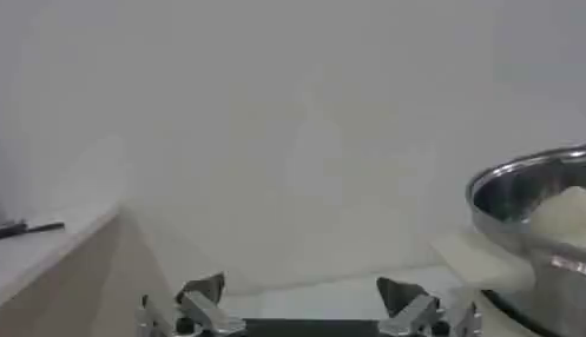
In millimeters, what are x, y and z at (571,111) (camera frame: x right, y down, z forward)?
(424, -87, 605)

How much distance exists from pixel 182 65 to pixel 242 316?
0.41 m

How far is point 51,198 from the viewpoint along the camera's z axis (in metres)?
0.66

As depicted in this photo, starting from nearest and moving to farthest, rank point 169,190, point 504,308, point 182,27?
point 504,308 → point 182,27 → point 169,190

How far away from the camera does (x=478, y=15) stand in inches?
22.95

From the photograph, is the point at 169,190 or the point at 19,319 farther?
the point at 19,319

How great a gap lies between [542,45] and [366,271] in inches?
17.50

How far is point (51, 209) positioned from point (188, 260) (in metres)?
0.25

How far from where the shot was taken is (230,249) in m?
0.68

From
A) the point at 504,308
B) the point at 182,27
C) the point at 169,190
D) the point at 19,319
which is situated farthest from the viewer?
the point at 19,319

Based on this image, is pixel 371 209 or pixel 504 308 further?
pixel 371 209

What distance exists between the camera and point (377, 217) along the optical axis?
65.9 centimetres

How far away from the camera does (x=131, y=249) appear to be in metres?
0.68

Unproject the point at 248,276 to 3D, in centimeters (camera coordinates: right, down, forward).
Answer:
(-8.1, 19.5, 69.1)

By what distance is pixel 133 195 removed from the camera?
0.66 meters

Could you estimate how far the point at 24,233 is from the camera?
1.789 feet

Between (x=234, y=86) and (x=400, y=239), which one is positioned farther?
(x=400, y=239)

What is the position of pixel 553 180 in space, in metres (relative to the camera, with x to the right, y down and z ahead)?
(0.277, 0.014, 0.418)

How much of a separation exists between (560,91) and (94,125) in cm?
73.1

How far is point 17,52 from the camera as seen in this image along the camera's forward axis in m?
0.61

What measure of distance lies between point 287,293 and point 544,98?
0.51m

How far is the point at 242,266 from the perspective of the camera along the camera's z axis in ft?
2.25

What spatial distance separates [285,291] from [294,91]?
343 millimetres
